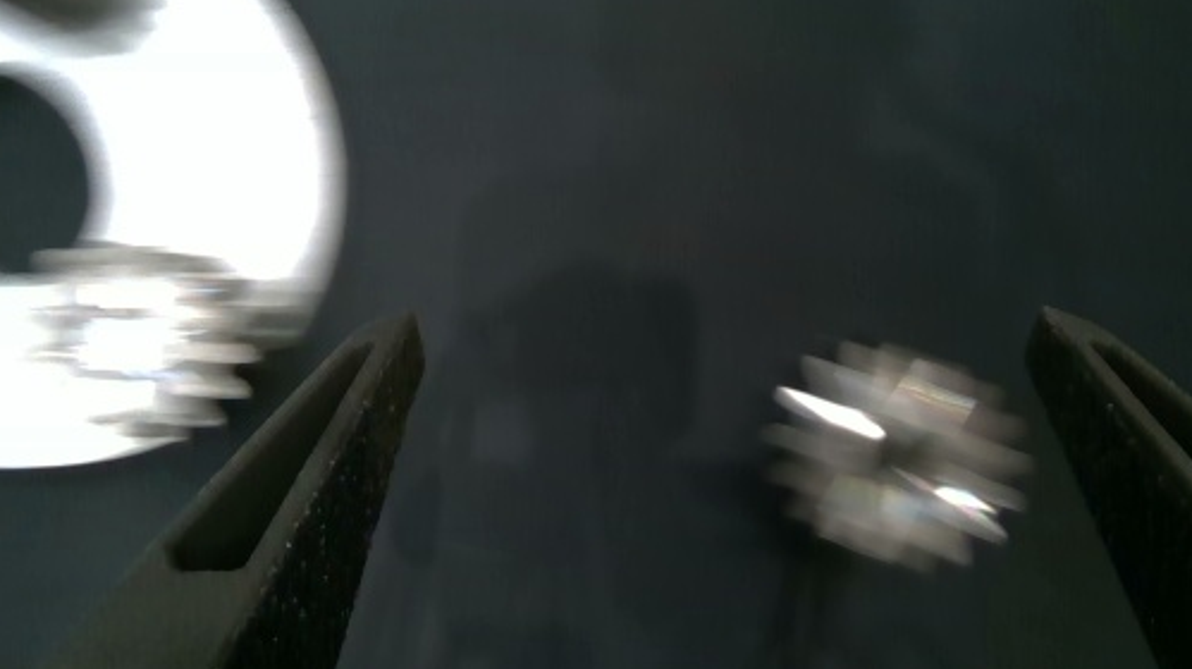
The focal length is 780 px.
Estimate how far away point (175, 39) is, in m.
0.18
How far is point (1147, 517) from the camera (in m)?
0.09
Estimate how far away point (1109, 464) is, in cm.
10.2
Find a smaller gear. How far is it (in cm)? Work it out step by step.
Pixel: (146, 321)
Edge pixels: (48, 344), (244, 340)
Apparent size = sqrt((244 - 48)**2 + (344 - 340)**2) = 196 px
Actual size ~ 4.5 cm
Depth = focal length * actual size / apparent size = 780 * 4.5 / 196 = 17.9 cm
